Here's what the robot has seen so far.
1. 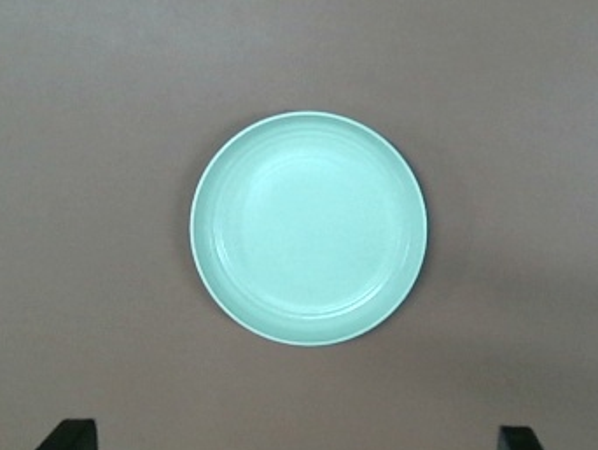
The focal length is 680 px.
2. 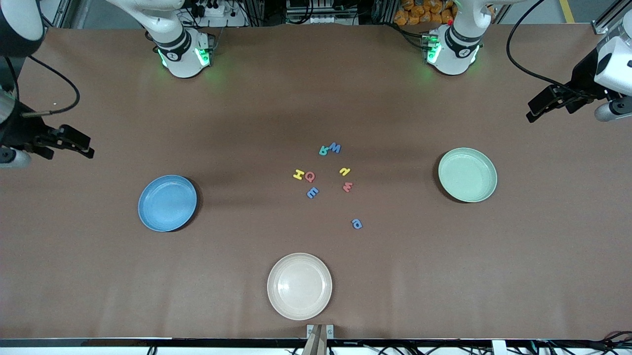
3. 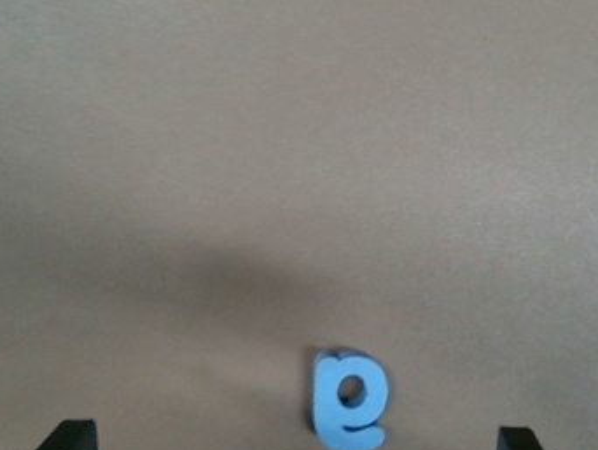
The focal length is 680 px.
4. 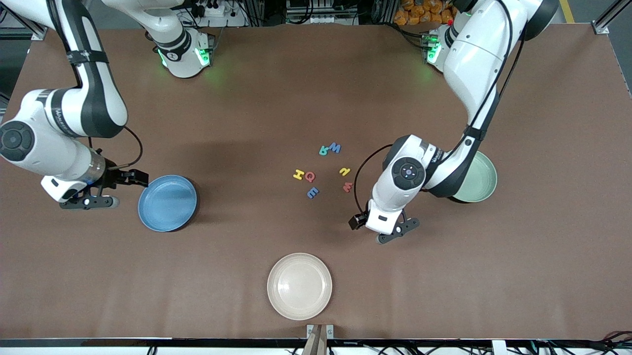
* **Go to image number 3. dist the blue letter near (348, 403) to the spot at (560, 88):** 12.7 cm
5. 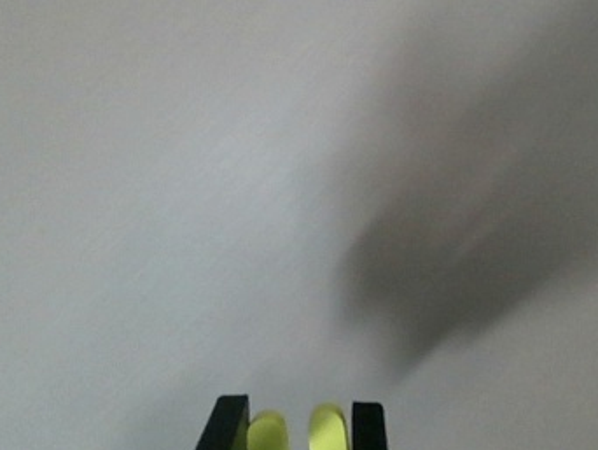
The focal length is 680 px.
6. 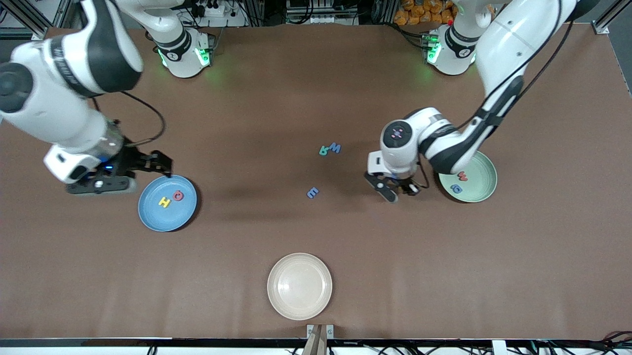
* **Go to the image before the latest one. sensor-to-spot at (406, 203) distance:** 18.1 cm
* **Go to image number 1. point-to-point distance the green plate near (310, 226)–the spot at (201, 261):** 9.7 cm
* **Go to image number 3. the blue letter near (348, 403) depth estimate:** 22.9 cm
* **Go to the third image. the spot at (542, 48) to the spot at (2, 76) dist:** 17.0 cm
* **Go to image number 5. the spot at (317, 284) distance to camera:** 19.7 cm
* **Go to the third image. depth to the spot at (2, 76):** 20.8 cm
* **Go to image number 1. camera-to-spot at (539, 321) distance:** 59.5 cm
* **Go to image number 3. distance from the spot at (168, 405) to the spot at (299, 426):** 4.4 cm
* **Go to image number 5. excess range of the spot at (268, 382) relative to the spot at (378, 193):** 3.3 cm
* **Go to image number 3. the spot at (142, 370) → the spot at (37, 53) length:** 10.4 cm
